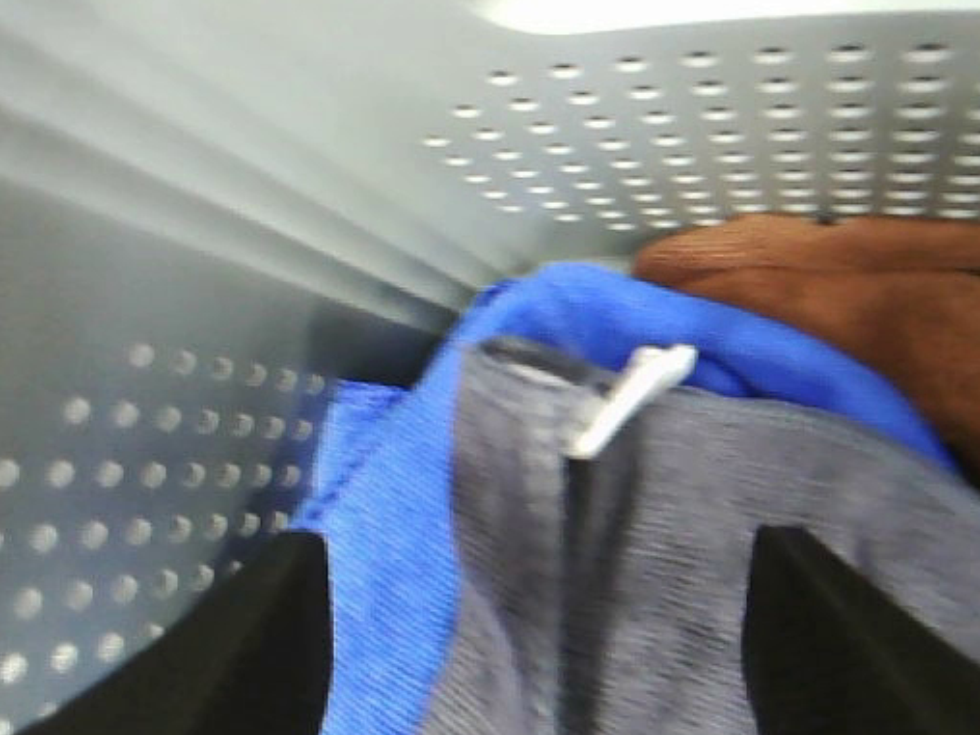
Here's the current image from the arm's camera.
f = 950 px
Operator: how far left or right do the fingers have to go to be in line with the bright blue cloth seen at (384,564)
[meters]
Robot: Left by 0.03 m.
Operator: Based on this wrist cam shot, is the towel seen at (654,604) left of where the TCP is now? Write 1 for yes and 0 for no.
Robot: 0
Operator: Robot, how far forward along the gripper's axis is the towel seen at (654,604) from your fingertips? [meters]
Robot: 0.04 m.
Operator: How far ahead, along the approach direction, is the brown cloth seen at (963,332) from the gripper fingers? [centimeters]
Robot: 7 cm.
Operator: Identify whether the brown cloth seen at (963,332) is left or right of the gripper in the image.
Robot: Right.
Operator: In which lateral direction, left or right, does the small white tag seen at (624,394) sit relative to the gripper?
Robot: Right.
